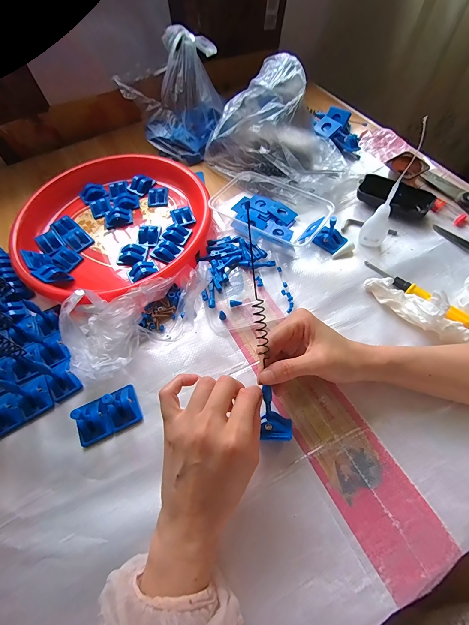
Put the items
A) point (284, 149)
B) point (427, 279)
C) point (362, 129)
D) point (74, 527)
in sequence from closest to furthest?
point (74, 527), point (427, 279), point (284, 149), point (362, 129)

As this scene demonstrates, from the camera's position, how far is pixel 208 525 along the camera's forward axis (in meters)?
0.22

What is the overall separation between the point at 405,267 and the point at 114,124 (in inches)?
25.52

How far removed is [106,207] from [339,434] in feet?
1.61

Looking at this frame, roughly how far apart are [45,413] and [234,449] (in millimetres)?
249

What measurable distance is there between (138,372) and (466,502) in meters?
0.36

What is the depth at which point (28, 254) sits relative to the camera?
1.374ft

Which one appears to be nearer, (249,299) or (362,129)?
(249,299)

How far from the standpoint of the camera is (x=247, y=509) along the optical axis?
0.904ft

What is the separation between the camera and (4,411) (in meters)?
0.33

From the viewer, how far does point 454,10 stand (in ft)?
2.44

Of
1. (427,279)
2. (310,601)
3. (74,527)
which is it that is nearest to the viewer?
(310,601)

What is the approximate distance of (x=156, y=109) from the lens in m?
0.55

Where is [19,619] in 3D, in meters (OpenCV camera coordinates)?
(-0.184, 0.263, 0.246)

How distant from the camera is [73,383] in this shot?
346 mm

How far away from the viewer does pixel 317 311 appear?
0.38 metres

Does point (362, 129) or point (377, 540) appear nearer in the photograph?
point (377, 540)

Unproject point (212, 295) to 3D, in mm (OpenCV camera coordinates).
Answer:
(-30, -24, 393)

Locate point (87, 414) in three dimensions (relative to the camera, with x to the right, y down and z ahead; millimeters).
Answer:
(-160, 111, 314)

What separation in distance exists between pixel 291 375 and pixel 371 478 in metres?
0.13

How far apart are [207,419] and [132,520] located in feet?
0.47

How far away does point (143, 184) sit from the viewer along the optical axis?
50.7cm

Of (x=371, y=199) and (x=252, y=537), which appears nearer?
(x=252, y=537)
